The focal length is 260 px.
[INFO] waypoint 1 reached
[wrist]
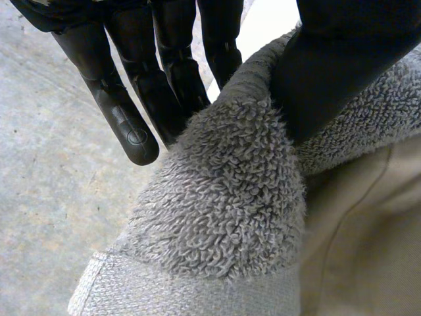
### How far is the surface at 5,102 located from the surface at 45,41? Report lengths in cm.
~15.4 cm

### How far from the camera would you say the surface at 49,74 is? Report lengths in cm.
54.5 cm.

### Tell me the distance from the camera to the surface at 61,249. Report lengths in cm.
Its depth is about 55.2 cm.

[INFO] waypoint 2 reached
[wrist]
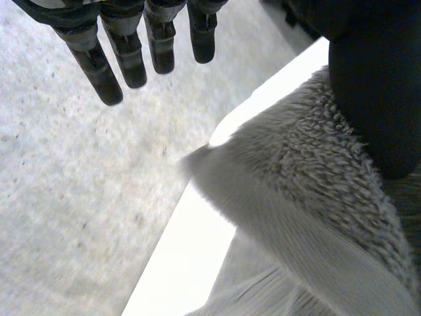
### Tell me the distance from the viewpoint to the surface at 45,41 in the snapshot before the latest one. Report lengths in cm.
About 54.4 cm from the camera.

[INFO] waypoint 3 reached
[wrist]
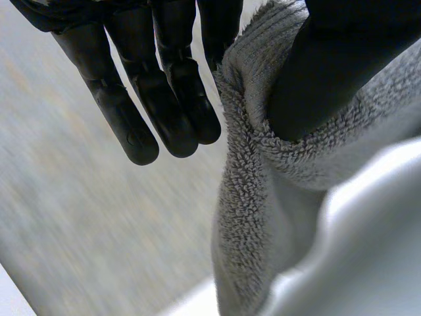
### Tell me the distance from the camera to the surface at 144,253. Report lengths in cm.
It's about 55.5 cm away.

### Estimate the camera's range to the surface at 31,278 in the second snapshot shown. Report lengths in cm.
Roughly 48.0 cm.

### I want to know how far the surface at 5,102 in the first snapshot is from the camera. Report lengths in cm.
The surface at 5,102 in the first snapshot sits about 50.8 cm away.

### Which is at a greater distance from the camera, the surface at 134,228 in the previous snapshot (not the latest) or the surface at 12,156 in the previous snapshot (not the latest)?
It would be the surface at 134,228 in the previous snapshot (not the latest).

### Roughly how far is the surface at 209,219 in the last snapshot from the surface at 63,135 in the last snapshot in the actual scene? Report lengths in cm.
About 35.4 cm, straight-line.

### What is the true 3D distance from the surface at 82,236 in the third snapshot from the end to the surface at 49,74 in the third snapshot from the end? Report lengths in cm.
Roughly 35.9 cm in a straight line.

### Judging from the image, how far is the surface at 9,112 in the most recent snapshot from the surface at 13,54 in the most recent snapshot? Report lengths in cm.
~11.6 cm

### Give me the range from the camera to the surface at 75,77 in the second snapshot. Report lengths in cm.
Somewhere near 66.1 cm.

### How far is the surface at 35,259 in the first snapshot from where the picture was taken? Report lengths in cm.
Roughly 52.9 cm.

